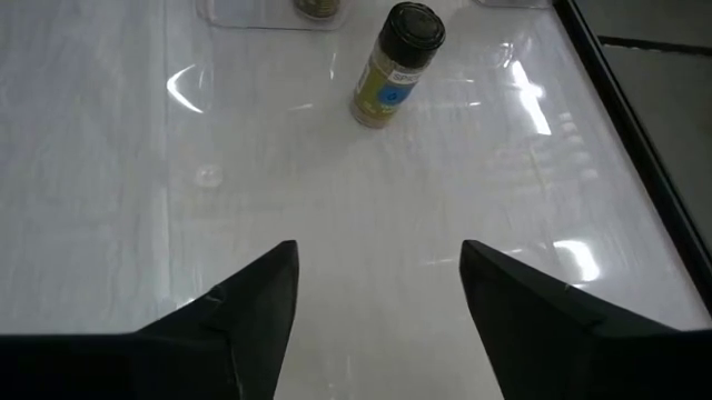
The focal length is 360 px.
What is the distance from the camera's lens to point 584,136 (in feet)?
1.400

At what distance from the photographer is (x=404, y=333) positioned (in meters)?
0.282

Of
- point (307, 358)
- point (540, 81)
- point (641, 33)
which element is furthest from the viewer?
point (641, 33)

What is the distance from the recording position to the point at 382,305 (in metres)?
0.285

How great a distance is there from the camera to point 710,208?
1694 mm

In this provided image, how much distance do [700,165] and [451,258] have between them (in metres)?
2.230

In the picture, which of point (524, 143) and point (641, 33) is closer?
point (524, 143)

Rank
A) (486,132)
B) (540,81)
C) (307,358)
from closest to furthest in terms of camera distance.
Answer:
1. (307,358)
2. (486,132)
3. (540,81)

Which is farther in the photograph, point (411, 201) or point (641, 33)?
point (641, 33)

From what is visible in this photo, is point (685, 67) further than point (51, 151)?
Yes

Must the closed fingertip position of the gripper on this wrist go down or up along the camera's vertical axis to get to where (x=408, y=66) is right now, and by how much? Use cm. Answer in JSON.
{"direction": "up", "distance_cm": 11.7}

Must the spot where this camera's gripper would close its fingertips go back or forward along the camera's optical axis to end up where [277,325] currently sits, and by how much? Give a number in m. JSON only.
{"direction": "back", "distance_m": 0.026}

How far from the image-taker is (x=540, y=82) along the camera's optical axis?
43.9 cm

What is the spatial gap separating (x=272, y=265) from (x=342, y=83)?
29.6cm

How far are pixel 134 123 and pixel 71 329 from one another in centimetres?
15.2

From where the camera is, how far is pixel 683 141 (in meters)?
1.836

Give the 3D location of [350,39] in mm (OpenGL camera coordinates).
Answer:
(-4, 168, -377)

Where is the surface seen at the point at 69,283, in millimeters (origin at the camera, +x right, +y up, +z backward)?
(-185, -54, -233)

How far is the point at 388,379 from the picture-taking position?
266mm

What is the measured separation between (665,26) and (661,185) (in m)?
2.603

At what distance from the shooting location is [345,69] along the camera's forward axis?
360 mm

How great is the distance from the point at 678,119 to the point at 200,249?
2.485 metres

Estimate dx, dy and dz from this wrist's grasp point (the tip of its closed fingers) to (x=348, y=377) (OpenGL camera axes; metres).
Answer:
(-0.015, -0.109, -0.150)

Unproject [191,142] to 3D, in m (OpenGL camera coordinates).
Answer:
(-0.130, 0.046, -0.290)

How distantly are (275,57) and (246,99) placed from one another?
0.186 ft

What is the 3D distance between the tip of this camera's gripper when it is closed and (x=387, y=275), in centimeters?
19.2

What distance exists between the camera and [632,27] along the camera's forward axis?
6.895 feet
